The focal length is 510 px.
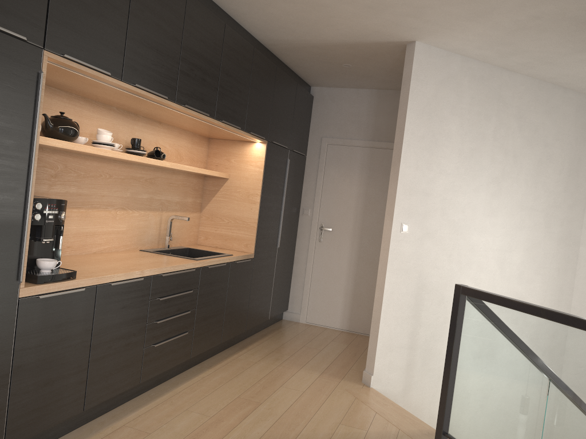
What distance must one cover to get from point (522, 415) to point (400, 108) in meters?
2.34

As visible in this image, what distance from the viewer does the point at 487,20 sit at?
3313mm

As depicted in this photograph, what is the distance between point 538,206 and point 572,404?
2.66 meters

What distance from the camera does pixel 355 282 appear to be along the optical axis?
18.5 ft

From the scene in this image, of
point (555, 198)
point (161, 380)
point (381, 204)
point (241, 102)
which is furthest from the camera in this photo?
point (381, 204)

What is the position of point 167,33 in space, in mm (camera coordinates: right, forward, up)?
(-744, 3019, 1108)

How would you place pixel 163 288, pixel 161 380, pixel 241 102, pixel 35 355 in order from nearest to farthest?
pixel 35 355 < pixel 163 288 < pixel 161 380 < pixel 241 102

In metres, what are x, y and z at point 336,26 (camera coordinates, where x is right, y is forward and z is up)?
(0.32, 3.75, 1.43)

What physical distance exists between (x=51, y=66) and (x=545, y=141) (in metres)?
4.06

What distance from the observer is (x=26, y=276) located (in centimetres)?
237

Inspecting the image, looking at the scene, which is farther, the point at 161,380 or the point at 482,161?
the point at 482,161

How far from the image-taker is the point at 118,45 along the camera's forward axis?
103 inches

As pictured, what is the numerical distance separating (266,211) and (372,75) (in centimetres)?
170

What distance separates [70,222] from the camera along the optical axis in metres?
3.28

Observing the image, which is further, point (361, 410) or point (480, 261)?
point (480, 261)

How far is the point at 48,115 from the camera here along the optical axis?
300 centimetres

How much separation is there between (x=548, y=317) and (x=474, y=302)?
0.49m

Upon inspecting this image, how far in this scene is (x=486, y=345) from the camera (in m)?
2.80

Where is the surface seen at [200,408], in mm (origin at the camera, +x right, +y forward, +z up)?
(-589, 3214, -1198)

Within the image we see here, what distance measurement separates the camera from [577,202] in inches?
191

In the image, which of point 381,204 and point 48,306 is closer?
point 48,306

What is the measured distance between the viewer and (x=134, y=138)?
3533 millimetres

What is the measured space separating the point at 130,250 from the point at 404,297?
2.18m
